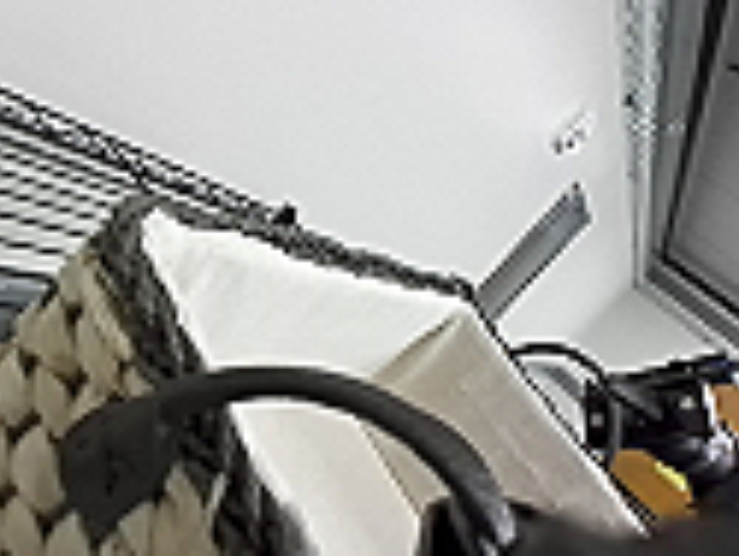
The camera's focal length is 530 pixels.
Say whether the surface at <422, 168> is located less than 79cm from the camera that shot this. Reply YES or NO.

NO

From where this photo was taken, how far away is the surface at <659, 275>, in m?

3.850m

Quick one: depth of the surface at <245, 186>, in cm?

81.3cm

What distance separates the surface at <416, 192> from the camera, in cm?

113.9cm

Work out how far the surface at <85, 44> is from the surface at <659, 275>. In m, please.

4.089m

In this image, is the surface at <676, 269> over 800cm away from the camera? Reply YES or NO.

NO

